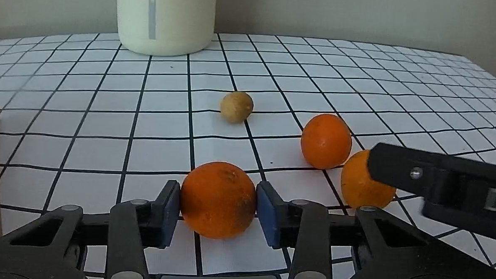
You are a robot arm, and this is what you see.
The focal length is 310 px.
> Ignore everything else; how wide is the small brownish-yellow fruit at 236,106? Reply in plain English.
That'd be about 27 mm.
